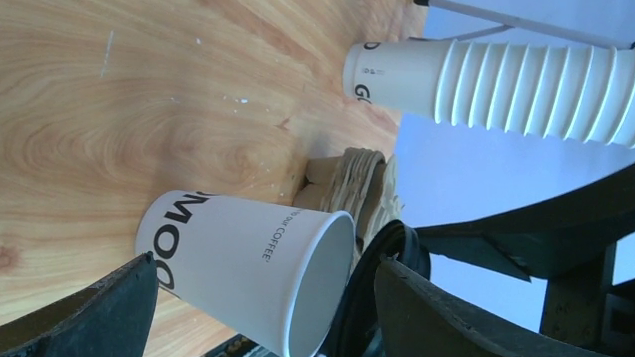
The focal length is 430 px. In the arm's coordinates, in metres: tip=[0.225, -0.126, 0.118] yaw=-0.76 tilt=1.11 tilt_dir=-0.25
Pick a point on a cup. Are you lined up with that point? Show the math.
Cup: pixel (251, 256)
Spot straight below the gripper: (53, 193)
Gap right in the picture ~ 0.045 m
Gap up in the picture ~ -0.033 m
Picture right, in the arm's axes = (cos(yaw), sin(yaw)) = (cos(-0.76), sin(-0.76)) = (0.725, -0.689)
Picture up, in the arm's axes = (-sin(yaw), cos(yaw)) = (0.689, 0.725)
Move = gap right * picture right + gap up * picture up = 0.045 * (0.725, -0.689) + (-0.033) * (0.689, 0.725) = (0.010, -0.055) m
Goal = tip + move = (0.225, -0.126) + (0.010, -0.055) = (0.235, -0.181) m
Distance to move = sqrt(0.010**2 + (-0.055)**2) = 0.056 m
Lined up (within 0.02 m)? 0.056 >= 0.02, so no
